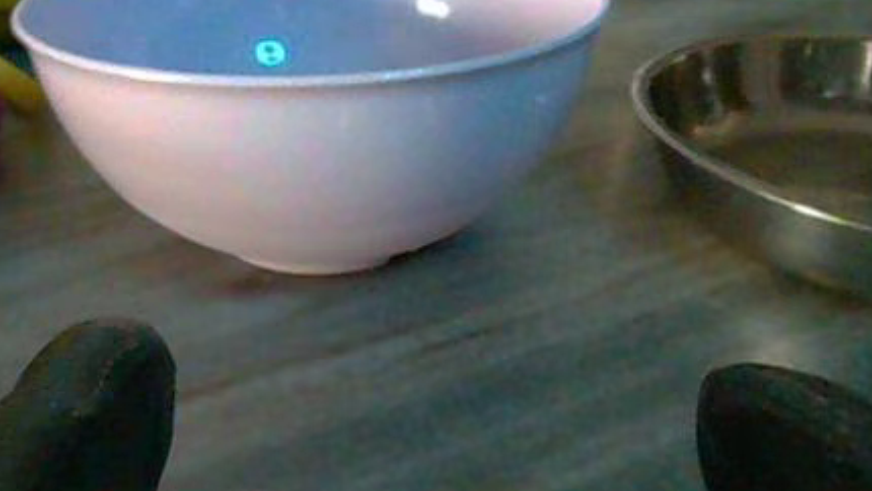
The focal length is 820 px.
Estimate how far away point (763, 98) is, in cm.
26.6
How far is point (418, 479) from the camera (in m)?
0.149
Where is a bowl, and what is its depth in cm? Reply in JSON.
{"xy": [317, 102], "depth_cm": 14.2}
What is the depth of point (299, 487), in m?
0.148
